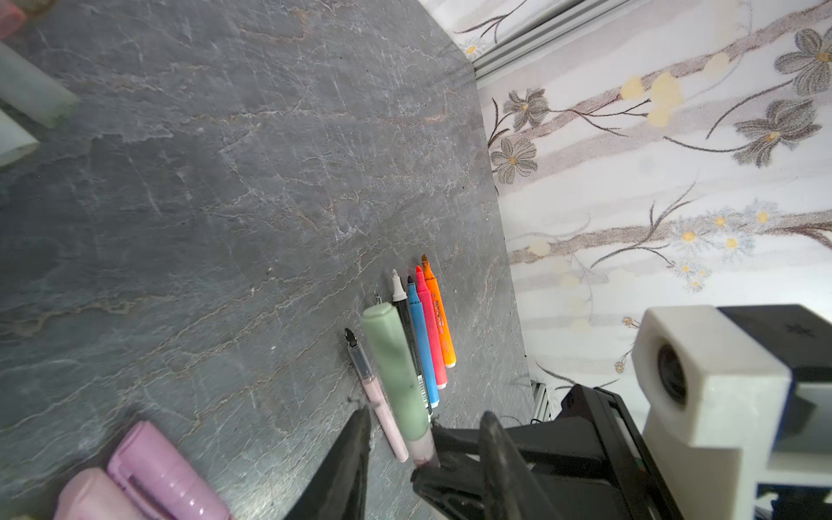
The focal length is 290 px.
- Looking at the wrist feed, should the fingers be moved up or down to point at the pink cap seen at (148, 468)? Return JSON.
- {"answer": "down"}
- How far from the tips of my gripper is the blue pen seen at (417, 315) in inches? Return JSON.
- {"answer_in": 7.0}
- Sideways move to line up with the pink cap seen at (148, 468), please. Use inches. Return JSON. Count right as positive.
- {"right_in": -4.1}
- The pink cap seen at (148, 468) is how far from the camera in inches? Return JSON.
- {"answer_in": 4.4}
